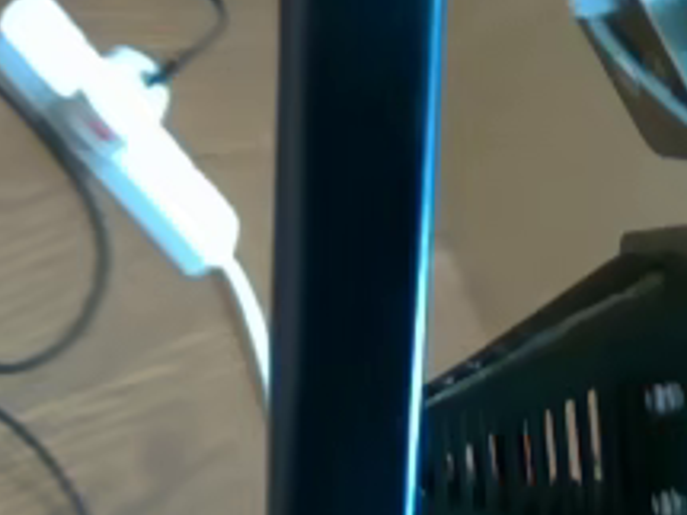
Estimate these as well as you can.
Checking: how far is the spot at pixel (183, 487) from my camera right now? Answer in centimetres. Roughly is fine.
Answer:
62 cm.
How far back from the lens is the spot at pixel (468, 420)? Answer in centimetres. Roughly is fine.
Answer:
20 cm.
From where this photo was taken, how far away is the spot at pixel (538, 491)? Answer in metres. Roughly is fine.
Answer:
0.20 m.
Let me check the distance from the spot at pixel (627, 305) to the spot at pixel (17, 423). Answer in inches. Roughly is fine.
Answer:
16 in.
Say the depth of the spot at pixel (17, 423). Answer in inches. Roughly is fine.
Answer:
21 in.
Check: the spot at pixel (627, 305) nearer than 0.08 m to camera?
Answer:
Nope.
